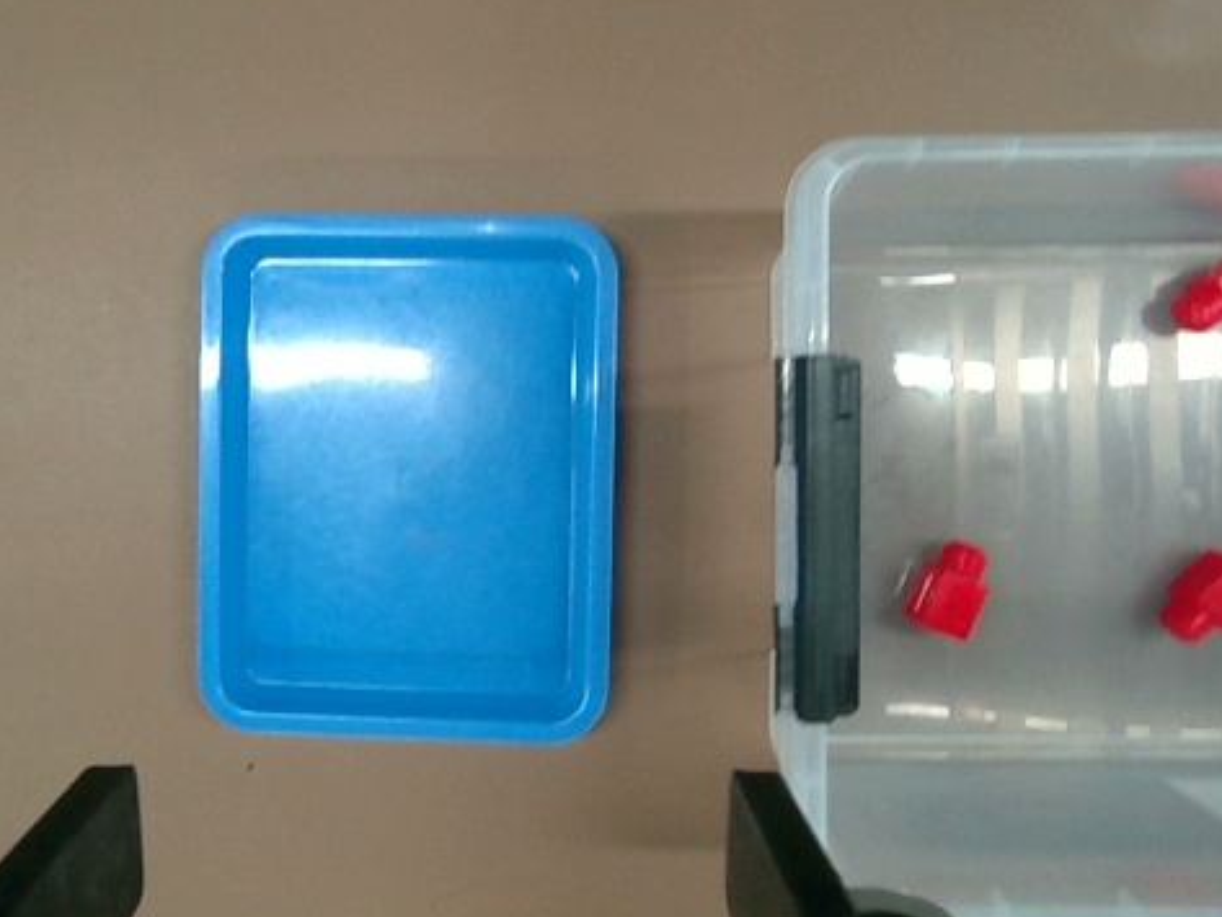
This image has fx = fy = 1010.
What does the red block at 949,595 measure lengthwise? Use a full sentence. The actual length of the red block at 949,595 is close to 2.3 inches.
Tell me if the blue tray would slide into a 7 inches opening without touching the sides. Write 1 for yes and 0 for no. 0
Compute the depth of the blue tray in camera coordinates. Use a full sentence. The blue tray has a depth from the camera of 25.8 inches.
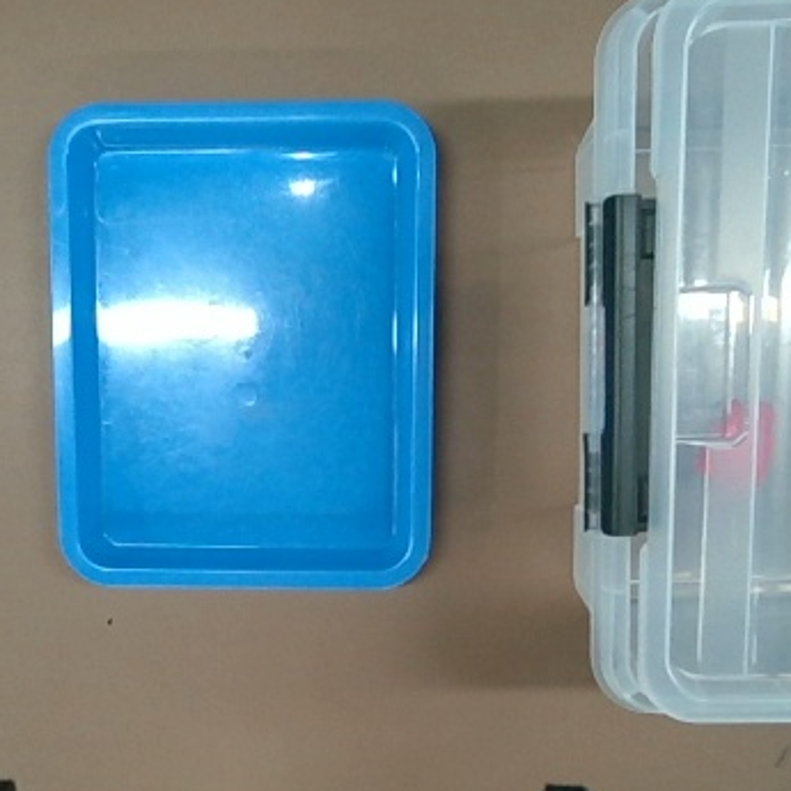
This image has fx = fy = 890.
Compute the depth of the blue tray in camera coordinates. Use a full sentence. The blue tray has a depth from the camera of 24.7 inches.
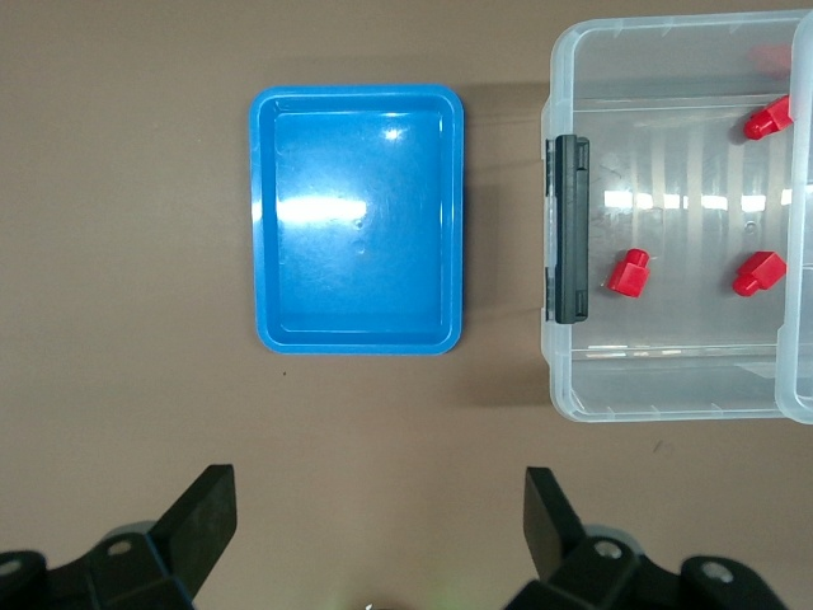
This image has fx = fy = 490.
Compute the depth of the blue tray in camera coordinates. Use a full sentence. The blue tray has a depth from the camera of 24.8 inches.
